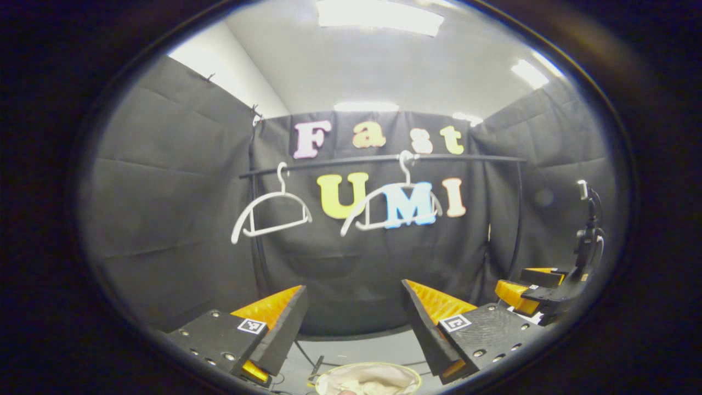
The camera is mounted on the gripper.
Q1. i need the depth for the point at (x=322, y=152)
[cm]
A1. 64.3

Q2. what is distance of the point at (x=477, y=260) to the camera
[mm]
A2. 609

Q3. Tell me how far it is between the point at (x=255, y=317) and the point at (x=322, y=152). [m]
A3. 0.641

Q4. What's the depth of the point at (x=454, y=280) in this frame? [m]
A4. 0.608

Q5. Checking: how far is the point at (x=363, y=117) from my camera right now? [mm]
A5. 646

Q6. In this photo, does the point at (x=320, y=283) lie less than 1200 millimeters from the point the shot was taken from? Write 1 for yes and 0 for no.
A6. 1

